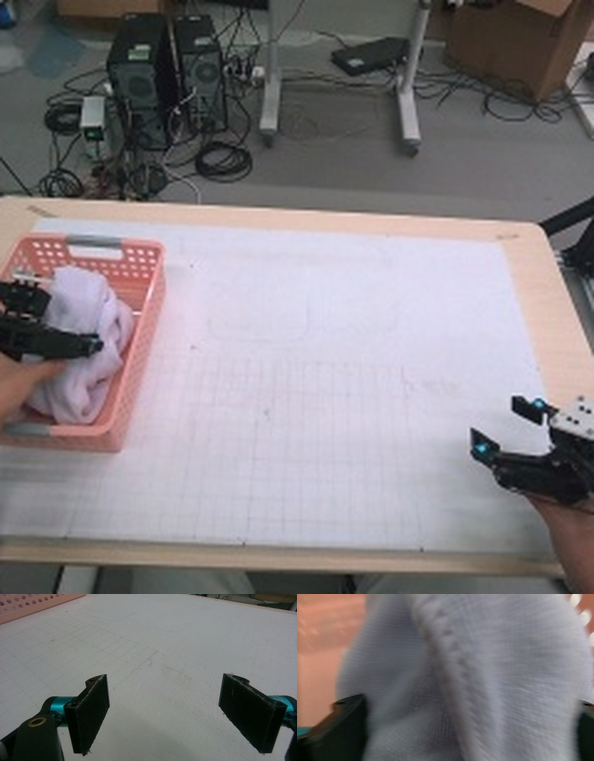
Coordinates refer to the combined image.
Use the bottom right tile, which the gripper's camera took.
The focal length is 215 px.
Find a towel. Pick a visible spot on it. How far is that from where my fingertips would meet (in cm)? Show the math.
Where the fingertips would meet: at (457, 706), depth ≈ 11.2 cm
Towel: at (466, 705), depth ≈ 7.4 cm
Ahead = object depth − fingertip depth = 7.4 − 11.2 = -3.8 cm
Right of the fingertips ≈ -0.1 cm
Down from the fingertips ≈ -0.3 cm
Straight-line distance = √(ahead² + right² + down²) = √((-3.8)² + (-0.1)² + (-0.3)²) = 3.8 cm
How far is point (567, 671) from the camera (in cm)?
7.8
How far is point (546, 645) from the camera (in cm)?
7.6
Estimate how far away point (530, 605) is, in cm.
7.5
